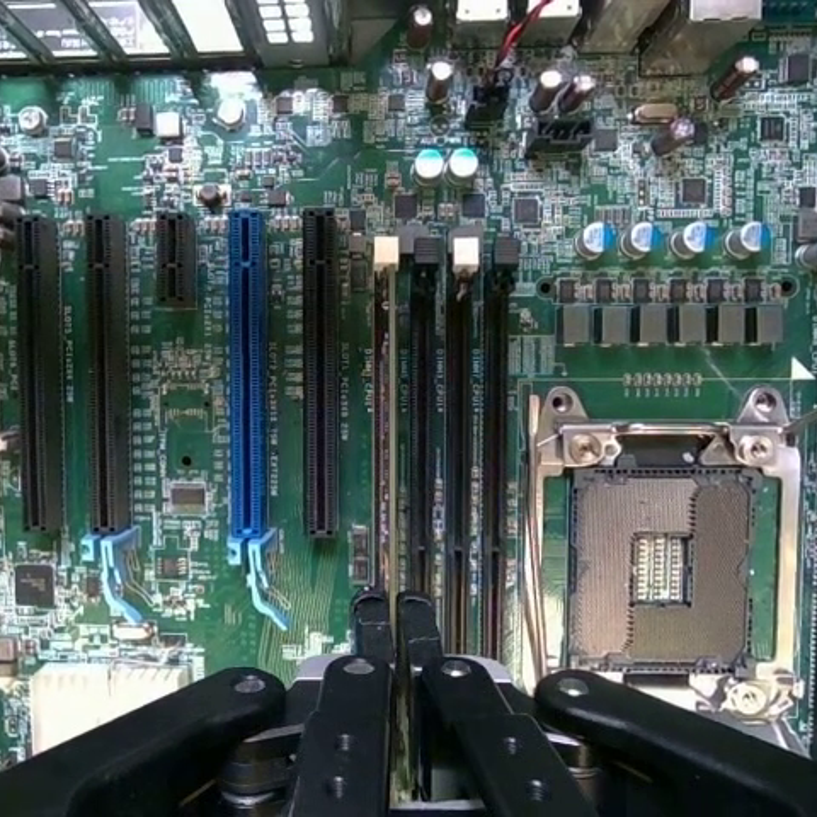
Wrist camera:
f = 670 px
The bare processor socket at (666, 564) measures 2 in across.
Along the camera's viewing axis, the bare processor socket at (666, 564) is 7 in out.
